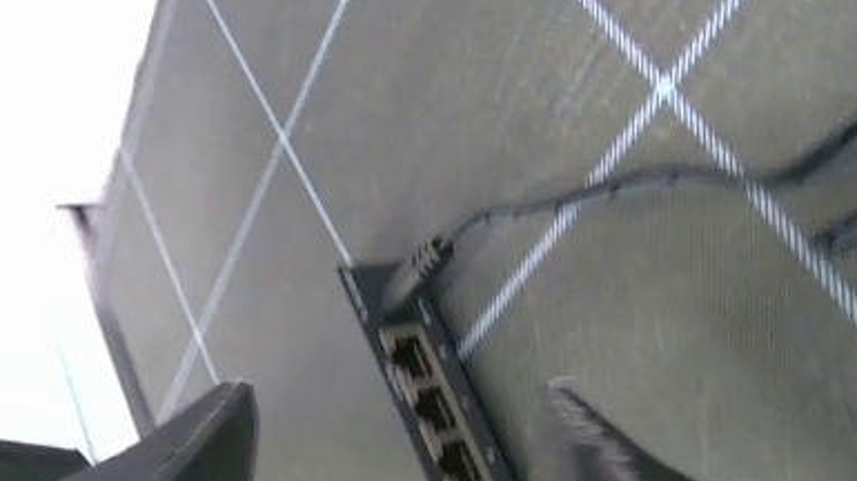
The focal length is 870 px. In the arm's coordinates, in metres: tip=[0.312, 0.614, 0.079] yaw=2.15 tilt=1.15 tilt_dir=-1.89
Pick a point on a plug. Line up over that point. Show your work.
Plug: at (415, 290)
Spot straight below the gripper: (609, 370)
Offset right in the image ≈ -0.057 m
Offset up in the image ≈ 0.013 m
Image right, in the arm's axes = (cos(yaw), sin(yaw)) = (cos(2.15), sin(2.15)) = (-0.547, 0.837)
Image up, in the arm's axes = (-sin(yaw), cos(yaw)) = (-0.837, -0.547)
Move = offset right * image right + offset up * image up = -0.057 * (-0.547, 0.837) + 0.013 * (-0.837, -0.547) = (0.020, -0.055) m
Goal = tip + move = (0.312, 0.614) + (0.020, -0.055) = (0.332, 0.559) m
Distance to move = sqrt(0.020^2 + (-0.055)^2) = 0.059 m
Lined up to begin with (within 0.02 m)? 0.059 >= 0.02, so no
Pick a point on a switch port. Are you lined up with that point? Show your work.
Switch port: at (412, 355)
Spot straight below the gripper: (609, 370)
Offset right in the image ≈ -0.051 m
Offset up in the image ≈ -0.001 m
Image right, in the arm's axes = (cos(yaw), sin(yaw)) = (cos(2.15), sin(2.15)) = (-0.547, 0.837)
Image up, in the arm's axes = (-sin(yaw), cos(yaw)) = (-0.837, -0.547)
Move = offset right * image right + offset up * image up = -0.051 * (-0.547, 0.837) + (-0.001) * (-0.837, -0.547) = (0.029, -0.042) m
Goal = tip + move = (0.312, 0.614) + (0.029, -0.042) = (0.341, 0.572) m
Distance to move = sqrt(0.029^2 + (-0.042)^2) = 0.051 m
Lined up (within 0.02 m)? 0.051 >= 0.02, so no
